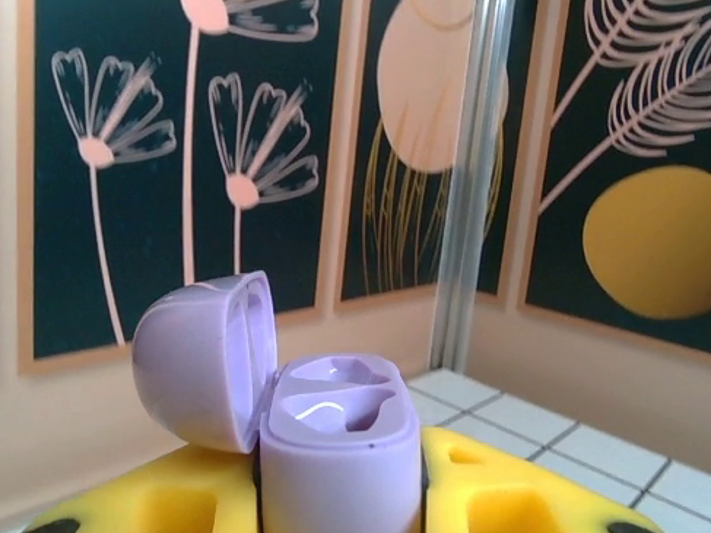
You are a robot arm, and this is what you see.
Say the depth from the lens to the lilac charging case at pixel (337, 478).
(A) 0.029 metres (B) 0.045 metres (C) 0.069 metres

C

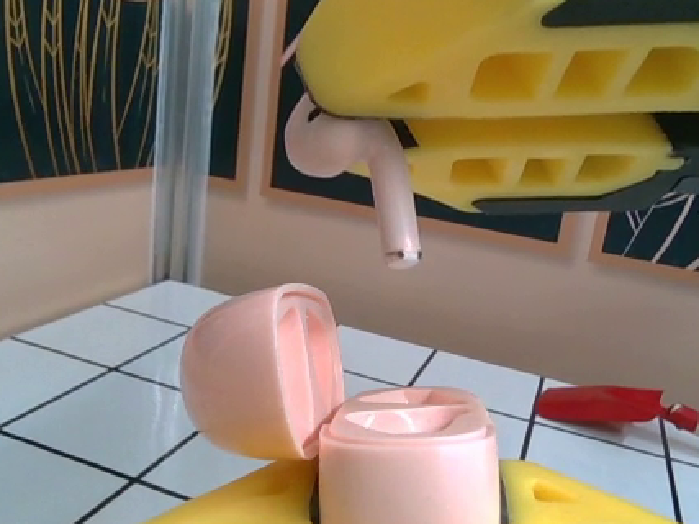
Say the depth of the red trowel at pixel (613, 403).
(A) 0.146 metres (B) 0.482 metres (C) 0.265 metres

B

